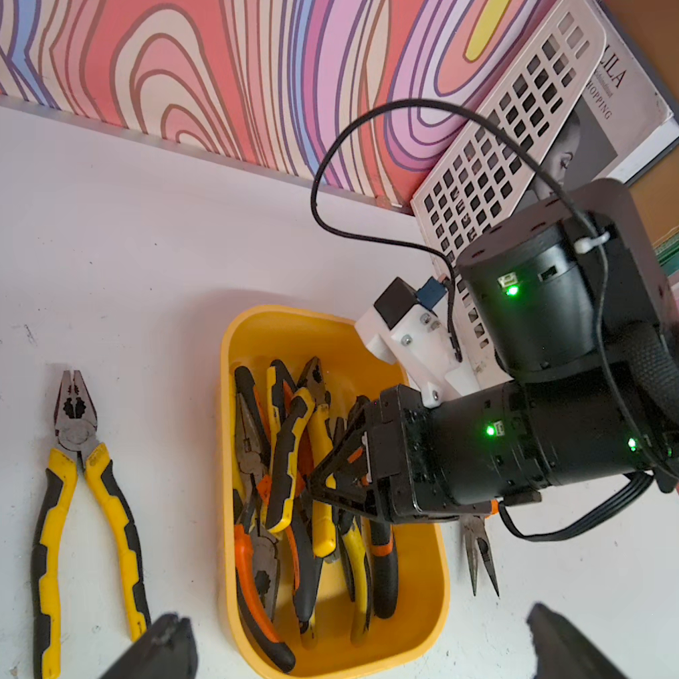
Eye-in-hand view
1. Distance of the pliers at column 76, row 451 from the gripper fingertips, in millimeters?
263 mm
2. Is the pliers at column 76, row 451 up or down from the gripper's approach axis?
down
